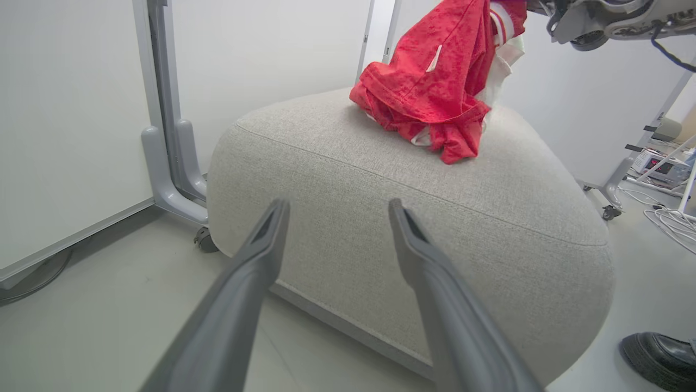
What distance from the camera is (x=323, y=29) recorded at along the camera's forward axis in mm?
1002

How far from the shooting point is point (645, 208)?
1.298 metres

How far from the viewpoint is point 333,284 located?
367 mm

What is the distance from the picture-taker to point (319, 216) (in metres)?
0.335

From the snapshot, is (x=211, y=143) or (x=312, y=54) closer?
(x=211, y=143)

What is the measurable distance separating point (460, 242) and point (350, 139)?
0.600 feet

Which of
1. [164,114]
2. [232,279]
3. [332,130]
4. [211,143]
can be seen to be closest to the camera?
[232,279]

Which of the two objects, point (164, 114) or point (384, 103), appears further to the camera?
point (164, 114)

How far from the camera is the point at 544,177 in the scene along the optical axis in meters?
0.331

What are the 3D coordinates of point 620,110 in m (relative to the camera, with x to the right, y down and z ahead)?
(1.137, -0.327, 1.064)

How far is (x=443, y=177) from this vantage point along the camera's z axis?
0.307m

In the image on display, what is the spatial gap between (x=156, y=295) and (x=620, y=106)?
1687 mm

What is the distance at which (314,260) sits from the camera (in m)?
0.365

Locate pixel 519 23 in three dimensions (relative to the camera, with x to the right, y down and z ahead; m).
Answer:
(0.207, -0.201, 0.315)

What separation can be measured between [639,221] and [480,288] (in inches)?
57.03

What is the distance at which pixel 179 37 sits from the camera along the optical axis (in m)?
0.539

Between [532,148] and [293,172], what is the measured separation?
0.374 meters
